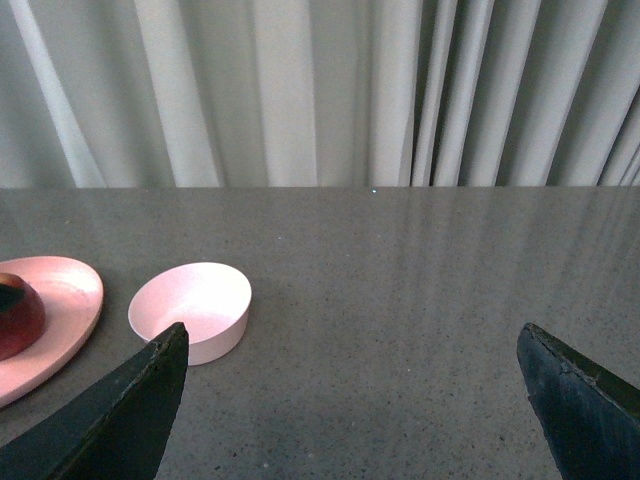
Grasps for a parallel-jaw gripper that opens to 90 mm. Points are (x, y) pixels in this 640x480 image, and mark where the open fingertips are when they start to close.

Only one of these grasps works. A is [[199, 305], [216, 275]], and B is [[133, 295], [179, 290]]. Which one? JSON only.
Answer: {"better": "A", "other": "finger_hits_object"}

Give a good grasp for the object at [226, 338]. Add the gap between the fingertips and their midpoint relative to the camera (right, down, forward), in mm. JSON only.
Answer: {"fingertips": [[124, 324], [173, 318]], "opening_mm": 50, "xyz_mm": [-179, 80, 414]}

